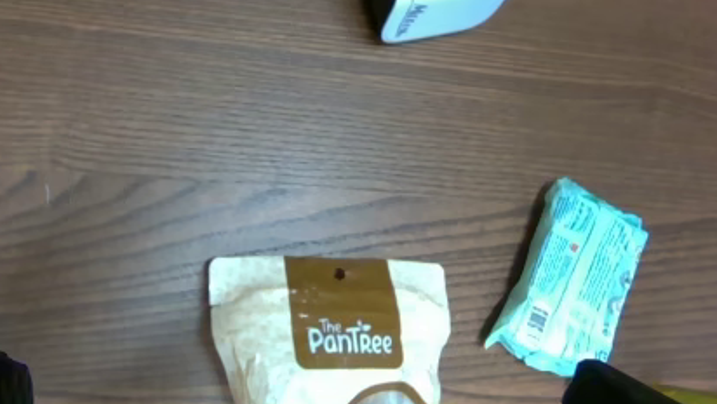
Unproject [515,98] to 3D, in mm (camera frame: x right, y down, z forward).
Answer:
(112, -75, 422)

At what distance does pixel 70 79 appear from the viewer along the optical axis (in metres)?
0.32

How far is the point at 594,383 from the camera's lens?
0.306 ft

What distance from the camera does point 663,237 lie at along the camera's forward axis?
44.9cm

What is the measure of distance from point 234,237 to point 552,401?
9.39 inches

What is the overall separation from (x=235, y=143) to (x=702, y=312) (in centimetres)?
36.5

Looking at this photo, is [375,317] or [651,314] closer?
[375,317]

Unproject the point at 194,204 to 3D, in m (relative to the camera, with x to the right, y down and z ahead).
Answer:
(-0.099, 0.001, 0.331)

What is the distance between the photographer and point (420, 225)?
38.1 centimetres

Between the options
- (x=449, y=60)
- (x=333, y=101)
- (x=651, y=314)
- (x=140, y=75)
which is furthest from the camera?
(x=651, y=314)

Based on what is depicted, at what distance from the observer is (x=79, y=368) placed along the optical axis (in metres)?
0.30

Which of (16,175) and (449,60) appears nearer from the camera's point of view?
(16,175)

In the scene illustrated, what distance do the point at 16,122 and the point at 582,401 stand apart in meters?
0.32

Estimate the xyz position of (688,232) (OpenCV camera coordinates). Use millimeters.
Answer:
(247, 22, 457)

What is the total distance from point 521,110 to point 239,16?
211 millimetres

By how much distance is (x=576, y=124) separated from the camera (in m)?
0.44

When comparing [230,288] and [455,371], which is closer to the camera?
[230,288]

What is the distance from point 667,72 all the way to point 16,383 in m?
0.51

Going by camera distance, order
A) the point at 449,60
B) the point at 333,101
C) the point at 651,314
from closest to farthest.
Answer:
the point at 333,101, the point at 449,60, the point at 651,314

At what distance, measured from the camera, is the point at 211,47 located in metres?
0.35

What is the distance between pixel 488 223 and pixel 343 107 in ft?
0.42

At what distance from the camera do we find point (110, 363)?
0.992ft

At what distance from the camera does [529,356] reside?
1.233 ft
